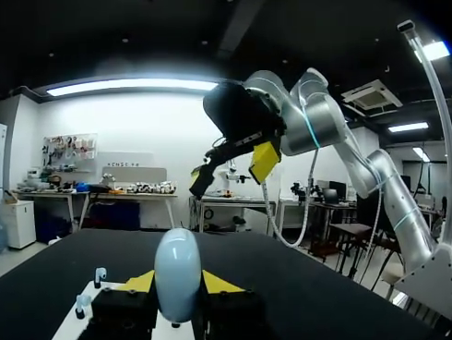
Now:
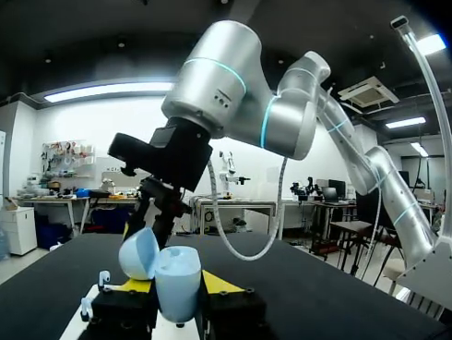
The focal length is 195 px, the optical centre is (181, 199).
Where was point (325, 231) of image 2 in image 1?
[324, 232]
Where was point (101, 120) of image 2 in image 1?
[104, 115]
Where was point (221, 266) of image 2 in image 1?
[221, 266]
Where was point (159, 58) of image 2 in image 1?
[162, 54]
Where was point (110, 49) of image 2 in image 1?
[114, 44]
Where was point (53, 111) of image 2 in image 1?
[56, 105]
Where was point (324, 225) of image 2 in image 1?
[323, 227]
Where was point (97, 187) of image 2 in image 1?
[97, 181]
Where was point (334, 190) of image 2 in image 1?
[335, 192]
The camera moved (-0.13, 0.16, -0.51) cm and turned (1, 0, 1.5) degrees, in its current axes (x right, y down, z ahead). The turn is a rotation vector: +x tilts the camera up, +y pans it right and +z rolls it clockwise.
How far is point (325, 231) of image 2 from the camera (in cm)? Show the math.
Same point in image 1: (324, 232)
Lens distortion: too large to triangulate
Depth by eye ≈ 275.4 cm
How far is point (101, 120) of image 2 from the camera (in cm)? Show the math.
Same point in image 1: (104, 115)
Lens distortion: too large to triangulate
Depth by eye ≈ 297.3 cm
